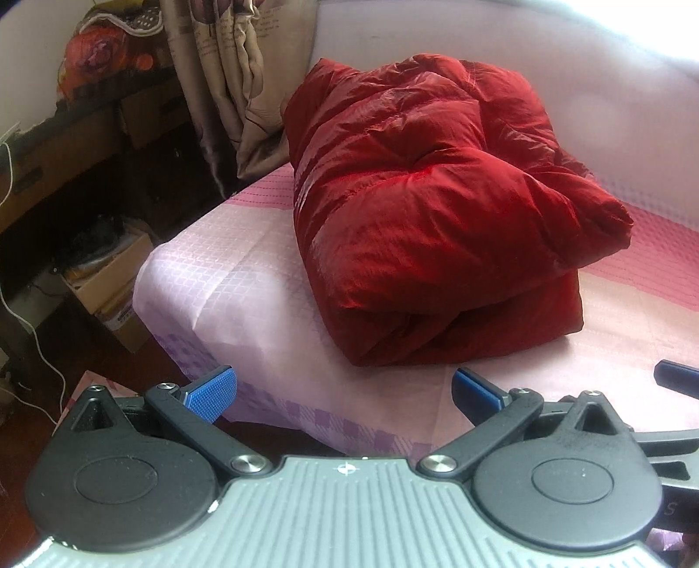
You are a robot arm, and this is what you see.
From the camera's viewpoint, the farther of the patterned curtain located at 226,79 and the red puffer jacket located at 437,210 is the patterned curtain.
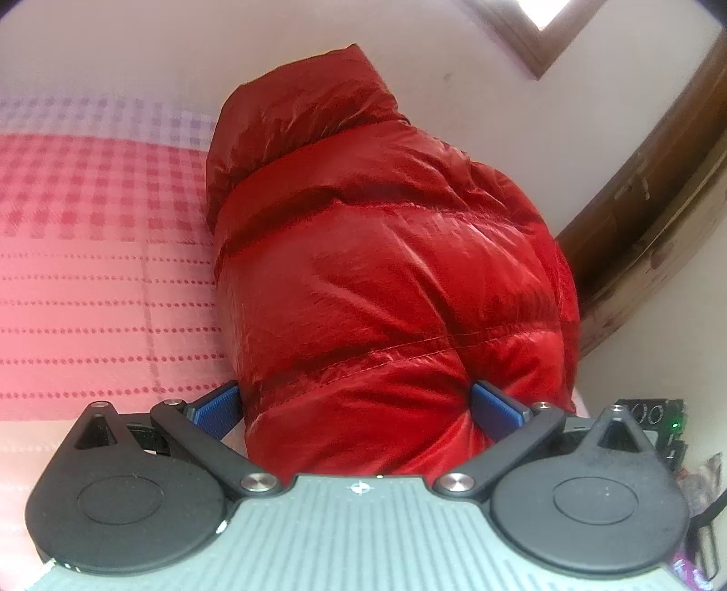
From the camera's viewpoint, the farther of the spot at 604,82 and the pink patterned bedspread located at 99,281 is the spot at 604,82.
